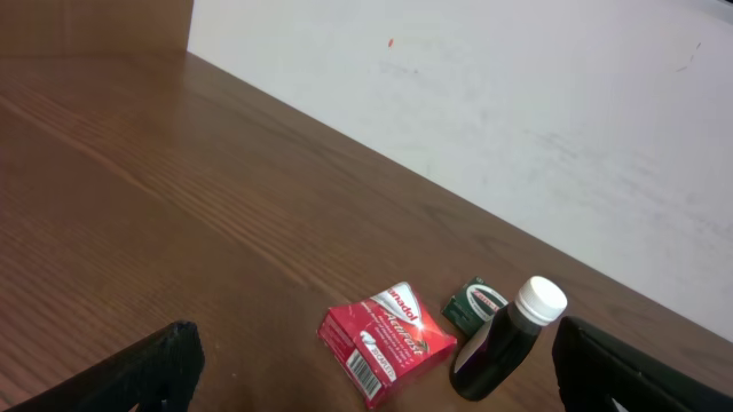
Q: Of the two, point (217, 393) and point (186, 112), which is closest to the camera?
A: point (217, 393)
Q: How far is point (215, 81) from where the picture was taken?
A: 641 millimeters
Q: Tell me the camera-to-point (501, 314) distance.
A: 280 millimeters
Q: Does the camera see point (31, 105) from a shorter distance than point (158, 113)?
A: yes
